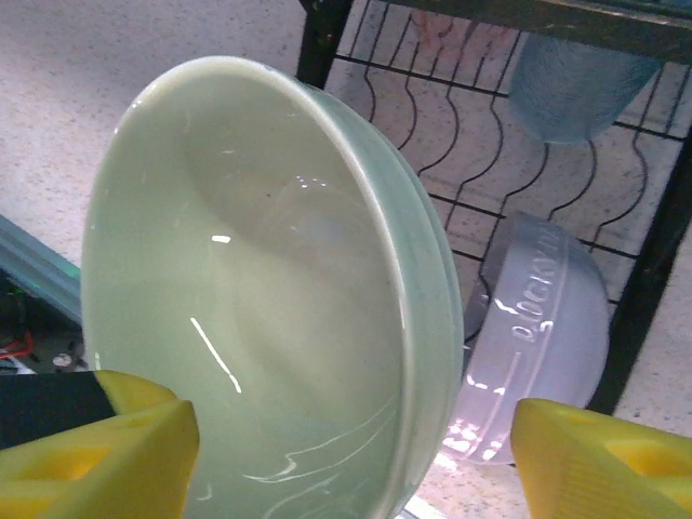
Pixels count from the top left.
Operator: In the actual world, the blue-grey tumbler near (579, 92) is how far from the lavender bowl near (541, 335) in cm? Roughly is fine.
Robot: Just about 15 cm.
Operator: What depth does the camera see the blue-grey tumbler near (579, 92) at in cm? Roughly is fine.
Robot: About 25 cm from the camera.
Operator: For this image, is the camera closer to the lavender bowl near (541, 335) or not, when compared with the pink tumbler near (453, 31)? Return a boolean.
Robot: True
Operator: Based on this photo, what's the distance between point (634, 394) and point (456, 34) in cm? Roughly is fine.
Robot: 32 cm or so.
Operator: Where along the depth axis is point (666, 97), counting from the camera in cm? Roughly is fine.
Robot: I'd estimate 32 cm.
